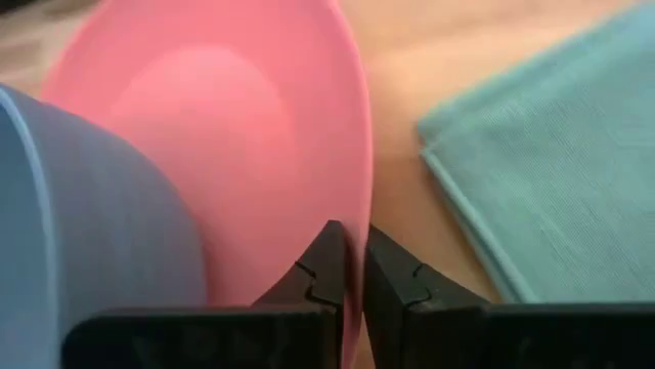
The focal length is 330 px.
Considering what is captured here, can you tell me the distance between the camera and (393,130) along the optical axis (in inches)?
5.30

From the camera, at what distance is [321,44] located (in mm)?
125

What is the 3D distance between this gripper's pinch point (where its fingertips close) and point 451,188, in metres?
0.040

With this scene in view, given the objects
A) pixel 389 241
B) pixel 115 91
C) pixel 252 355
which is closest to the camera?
pixel 252 355

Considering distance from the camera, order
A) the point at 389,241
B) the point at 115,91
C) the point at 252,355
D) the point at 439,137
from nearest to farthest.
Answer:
the point at 252,355
the point at 389,241
the point at 439,137
the point at 115,91

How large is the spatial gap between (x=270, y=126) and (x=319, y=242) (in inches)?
2.85

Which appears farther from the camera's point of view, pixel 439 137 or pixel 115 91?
pixel 115 91

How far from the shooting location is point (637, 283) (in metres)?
0.098

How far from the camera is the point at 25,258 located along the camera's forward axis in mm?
143

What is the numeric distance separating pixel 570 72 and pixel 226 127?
0.447 ft

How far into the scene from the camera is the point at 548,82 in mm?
112

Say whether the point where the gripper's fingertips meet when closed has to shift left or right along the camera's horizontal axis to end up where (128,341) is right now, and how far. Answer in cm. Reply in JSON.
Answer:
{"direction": "left", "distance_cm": 3.1}

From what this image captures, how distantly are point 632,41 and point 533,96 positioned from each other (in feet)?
0.103

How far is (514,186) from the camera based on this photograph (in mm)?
114

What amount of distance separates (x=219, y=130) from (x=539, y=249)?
5.43 inches

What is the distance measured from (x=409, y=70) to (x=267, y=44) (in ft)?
0.204

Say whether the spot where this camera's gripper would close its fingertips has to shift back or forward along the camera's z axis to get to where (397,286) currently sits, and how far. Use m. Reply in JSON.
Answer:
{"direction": "back", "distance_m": 0.044}

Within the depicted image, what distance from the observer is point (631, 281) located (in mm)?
99

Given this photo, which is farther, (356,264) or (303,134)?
(303,134)

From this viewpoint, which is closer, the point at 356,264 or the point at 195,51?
the point at 356,264

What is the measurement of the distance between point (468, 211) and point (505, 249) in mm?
17

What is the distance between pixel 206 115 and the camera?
16.1 centimetres

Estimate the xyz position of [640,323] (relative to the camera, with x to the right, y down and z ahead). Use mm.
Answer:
(32, 14, 34)

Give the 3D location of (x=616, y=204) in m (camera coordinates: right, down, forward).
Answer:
(0.090, 0.006, 0.103)

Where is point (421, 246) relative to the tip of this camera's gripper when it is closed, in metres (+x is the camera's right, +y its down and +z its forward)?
(0.025, 0.005, 0.015)

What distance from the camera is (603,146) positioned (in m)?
0.105

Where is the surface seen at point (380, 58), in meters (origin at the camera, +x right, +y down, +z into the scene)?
(0.023, -0.054, 0.142)
